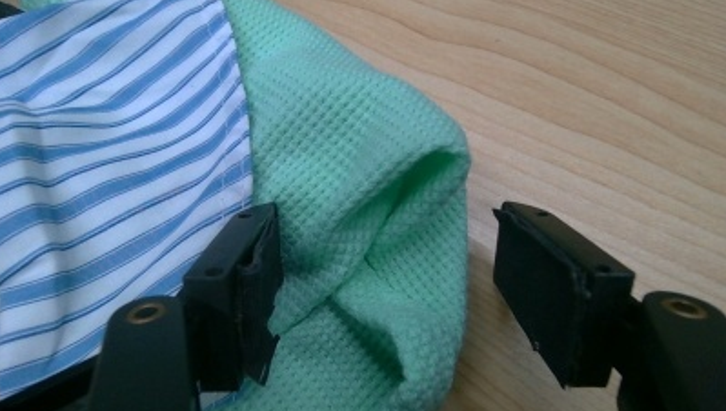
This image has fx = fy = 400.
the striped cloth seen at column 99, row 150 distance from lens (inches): 3.9
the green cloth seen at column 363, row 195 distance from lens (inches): 3.3
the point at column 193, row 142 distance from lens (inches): 3.9
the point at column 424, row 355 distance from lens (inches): 2.9
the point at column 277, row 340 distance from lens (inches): 3.3
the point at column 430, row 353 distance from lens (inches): 3.0
